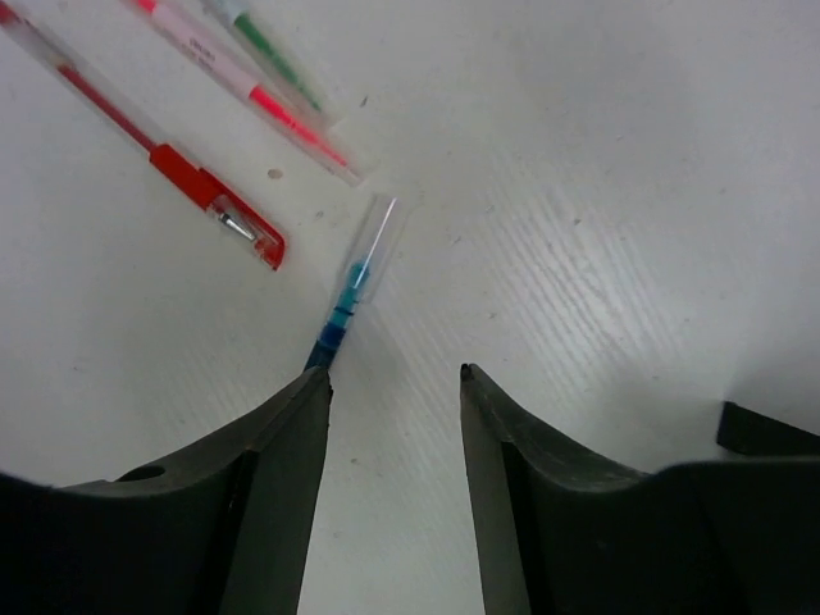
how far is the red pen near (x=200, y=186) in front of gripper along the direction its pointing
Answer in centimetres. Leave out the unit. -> 8.5
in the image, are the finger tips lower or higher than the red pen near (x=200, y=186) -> lower
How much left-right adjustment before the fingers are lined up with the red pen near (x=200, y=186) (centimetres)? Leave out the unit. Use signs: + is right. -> -7.8
